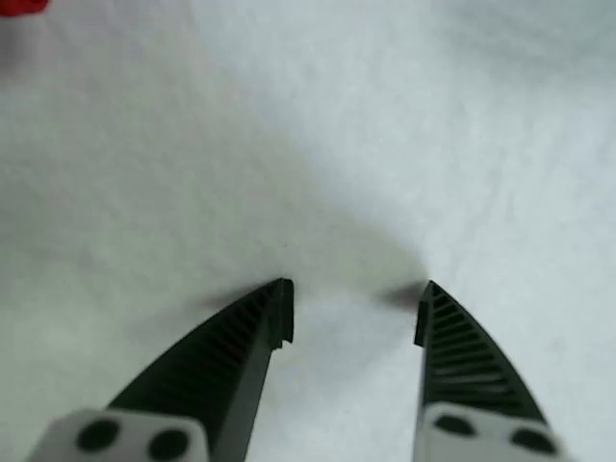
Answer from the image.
| point 504,296 depth (from camera) (millimetres) | 125 |
| camera-to-point 225,372 distance (millimetres) | 92 |
| point 458,443 distance from lens (millimetres) | 70 |
| depth to point 345,19 (millimetres) | 104 |
| point 345,268 z-depth (millimetres) | 119 |
| distance between point 345,19 and point 381,16 (millimetres) | 9 |
